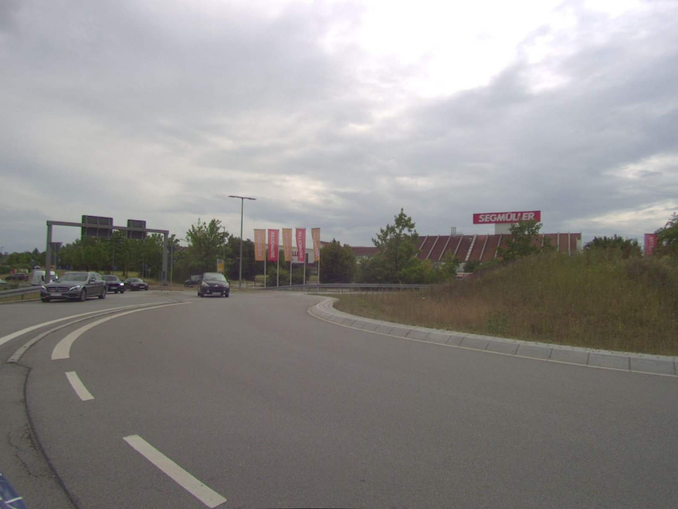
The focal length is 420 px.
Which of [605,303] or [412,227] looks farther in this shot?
[412,227]

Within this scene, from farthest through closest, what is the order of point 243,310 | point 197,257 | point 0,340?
point 197,257, point 243,310, point 0,340

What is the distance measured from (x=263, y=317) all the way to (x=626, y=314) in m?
9.88

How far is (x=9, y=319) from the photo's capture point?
42.3 ft

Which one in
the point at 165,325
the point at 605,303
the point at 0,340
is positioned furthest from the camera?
the point at 605,303

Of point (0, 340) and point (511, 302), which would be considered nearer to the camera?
point (0, 340)

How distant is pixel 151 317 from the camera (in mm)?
13625

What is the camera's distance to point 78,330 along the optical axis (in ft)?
33.3

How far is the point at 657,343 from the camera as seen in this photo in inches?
378

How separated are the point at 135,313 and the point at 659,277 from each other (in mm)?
17070

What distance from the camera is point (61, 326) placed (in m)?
10.8

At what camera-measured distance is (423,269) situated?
47491 mm

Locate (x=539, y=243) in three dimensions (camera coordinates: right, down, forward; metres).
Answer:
(24.92, -1.37, 54.29)

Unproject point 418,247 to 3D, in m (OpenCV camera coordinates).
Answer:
(9.42, -0.85, 51.06)

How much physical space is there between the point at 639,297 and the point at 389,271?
39.1 metres

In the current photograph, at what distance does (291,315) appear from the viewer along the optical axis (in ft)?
48.0

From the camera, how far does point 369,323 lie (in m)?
10.7

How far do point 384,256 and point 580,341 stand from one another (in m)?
41.2

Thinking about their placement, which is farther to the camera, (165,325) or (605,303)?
(605,303)

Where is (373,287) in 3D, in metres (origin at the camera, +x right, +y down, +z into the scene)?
(4.00, 3.72, 49.88)

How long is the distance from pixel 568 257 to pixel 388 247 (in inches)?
1214

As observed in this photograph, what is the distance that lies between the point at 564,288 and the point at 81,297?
20.6 m

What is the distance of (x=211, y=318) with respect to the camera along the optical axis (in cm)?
1306
